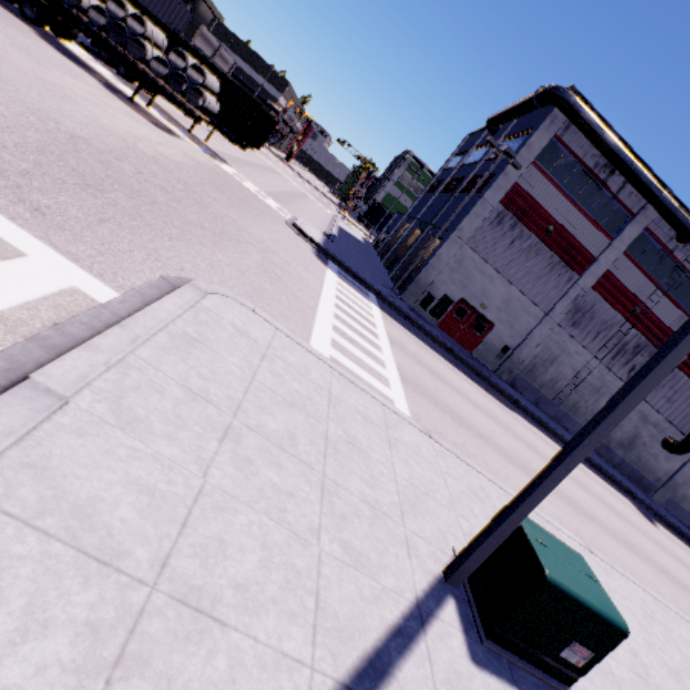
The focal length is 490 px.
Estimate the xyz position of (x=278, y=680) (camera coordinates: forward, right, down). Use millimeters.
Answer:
(3233, -423, 2201)

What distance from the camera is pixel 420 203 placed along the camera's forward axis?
1900 inches

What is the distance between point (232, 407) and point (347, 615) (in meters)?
2.64

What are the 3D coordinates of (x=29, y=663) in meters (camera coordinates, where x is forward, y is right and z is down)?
(2.51, -1.51, 1.55)

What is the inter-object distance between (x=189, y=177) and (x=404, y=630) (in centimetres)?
1643

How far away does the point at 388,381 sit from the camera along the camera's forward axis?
495 inches

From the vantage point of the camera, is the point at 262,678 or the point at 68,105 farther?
the point at 68,105

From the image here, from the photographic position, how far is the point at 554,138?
88.4ft

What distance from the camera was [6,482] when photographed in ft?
10.7

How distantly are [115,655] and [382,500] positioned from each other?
12.8 ft

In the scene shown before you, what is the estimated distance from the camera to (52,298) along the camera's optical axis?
19.1 ft

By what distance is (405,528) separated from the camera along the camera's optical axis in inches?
238

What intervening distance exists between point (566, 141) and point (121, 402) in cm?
2932

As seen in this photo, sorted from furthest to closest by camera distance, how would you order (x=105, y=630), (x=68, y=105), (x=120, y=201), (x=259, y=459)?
1. (x=68, y=105)
2. (x=120, y=201)
3. (x=259, y=459)
4. (x=105, y=630)

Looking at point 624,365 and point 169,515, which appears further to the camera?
point 624,365

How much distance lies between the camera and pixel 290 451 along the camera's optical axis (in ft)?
19.0

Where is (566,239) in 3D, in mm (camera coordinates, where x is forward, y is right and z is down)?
(28574, 13457, -6326)

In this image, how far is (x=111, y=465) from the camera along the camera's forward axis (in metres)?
3.90

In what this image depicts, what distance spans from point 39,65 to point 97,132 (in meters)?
4.48

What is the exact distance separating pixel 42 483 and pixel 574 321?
103 ft

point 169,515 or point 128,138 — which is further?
point 128,138

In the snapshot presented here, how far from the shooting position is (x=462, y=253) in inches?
1137

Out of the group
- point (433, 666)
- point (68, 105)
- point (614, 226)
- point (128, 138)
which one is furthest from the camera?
point (614, 226)
